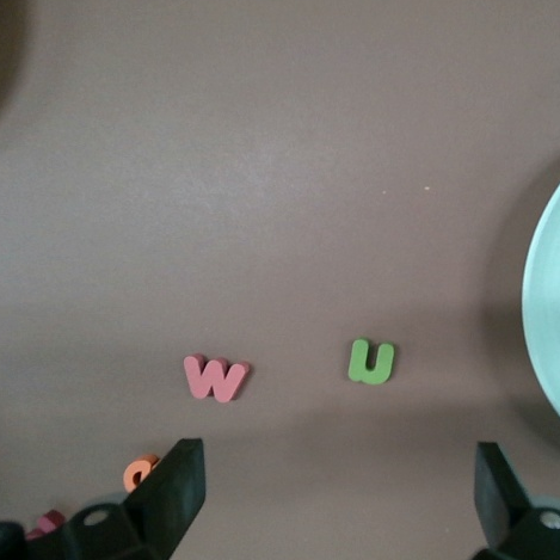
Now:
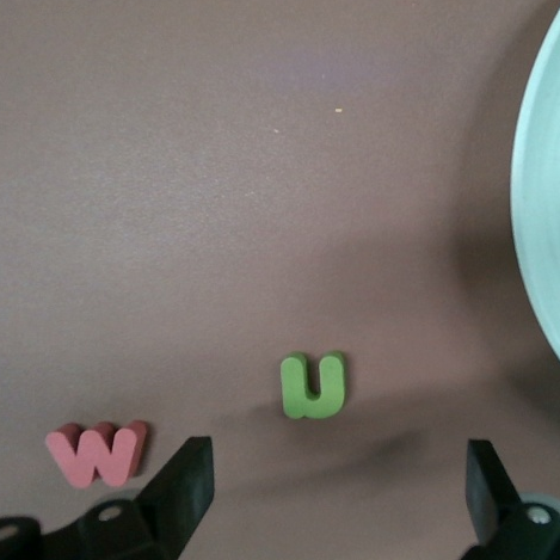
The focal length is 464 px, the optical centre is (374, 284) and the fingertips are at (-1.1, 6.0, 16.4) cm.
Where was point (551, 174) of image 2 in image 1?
[553, 258]
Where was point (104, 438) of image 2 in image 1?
[223, 368]
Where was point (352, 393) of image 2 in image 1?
[396, 373]
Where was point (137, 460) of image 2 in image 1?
[238, 388]
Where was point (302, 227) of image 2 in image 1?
[385, 256]
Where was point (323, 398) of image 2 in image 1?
[376, 371]
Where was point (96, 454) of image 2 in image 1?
[214, 377]
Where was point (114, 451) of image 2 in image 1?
[226, 378]
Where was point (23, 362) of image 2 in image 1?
[179, 306]
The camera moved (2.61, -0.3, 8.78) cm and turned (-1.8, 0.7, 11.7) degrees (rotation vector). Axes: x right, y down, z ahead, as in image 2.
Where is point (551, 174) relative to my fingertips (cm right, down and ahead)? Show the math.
Same point in image 1: (553, 258)
Lens distortion: small
Without the rotation = (553, 258) rotated by (1.8, -0.7, -11.7) degrees = (537, 208)
Disparity in y = 208 - 174 = 34 px
Pixels from centre = 208 - 284 = -76 px
Depth = (focal length * move down - pixels from centre * move ahead) / disparity = (464 * (-0.3) - (-76) * 8.78) / 34 = (-139.2 - (-667.28)) / 34 = 528.08 / 34 = 15.5 cm
Right of the camera = (x - centre x) * depth / focal length = (551 - 374) * 15.5 / 464 = 5.9 cm
Down from the camera = (y - centre y) * depth / focal length = (174 - 284) * 15.5 / 464 = -3.7 cm
Offset = (right, down, depth) - fingertips = (5.9, -3.7, 15.5) - (-1.1, 6.0, 16.4) = (7.0, -9.7, -0.9) cm
If I closed now, would that point be between the fingertips? no
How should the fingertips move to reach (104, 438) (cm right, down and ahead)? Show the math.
Same point in image 1: (223, 368)
Lens distortion: small
Without the rotation = (223, 368) rotated by (1.8, -0.7, -11.7) degrees = (236, 383)
Disparity in x = 236 - 104 = 132 px
Pixels from centre = 236 - 374 = -138 px
Depth = (focal length * move right - pixels from centre * move ahead) / disparity = (464 * 2.61 - (-138) * 8.78) / 132 = (1211.04 - (-1211.64)) / 132 = 2422.68 / 132 = 18.4 cm
Right of the camera ~ -10.9 cm
Down from the camera ~ 6.2 cm
Offset = (right, down, depth) - fingertips = (-10.9, 6.2, 18.4) - (-1.1, 6.0, 16.4) = (-9.8, 0.2, 2.0) cm
If I closed now, would that point be between the fingertips? no
